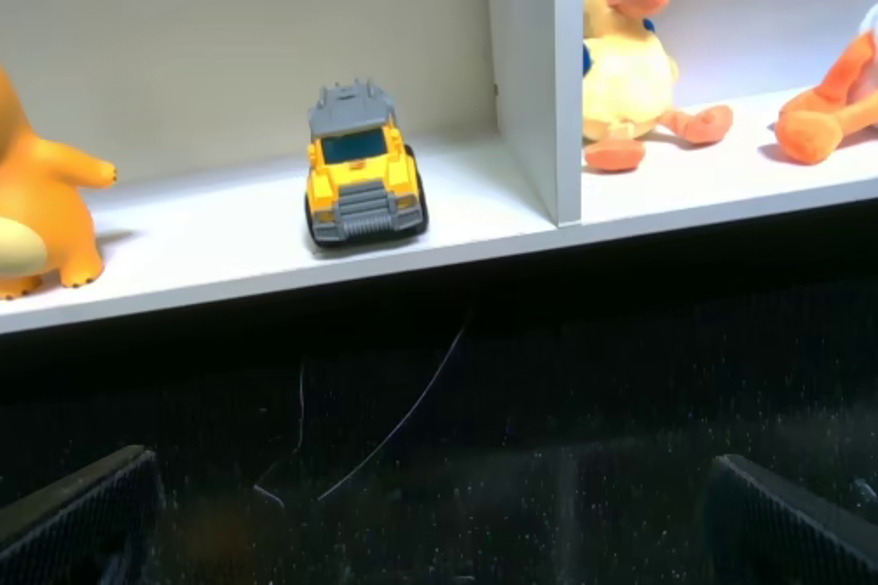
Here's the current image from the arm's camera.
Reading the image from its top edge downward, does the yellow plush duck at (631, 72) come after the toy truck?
No.
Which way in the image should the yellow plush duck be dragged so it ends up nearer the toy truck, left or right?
Left.
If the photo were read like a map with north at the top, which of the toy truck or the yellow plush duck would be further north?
The yellow plush duck.
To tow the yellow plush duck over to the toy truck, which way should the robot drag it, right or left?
Left.
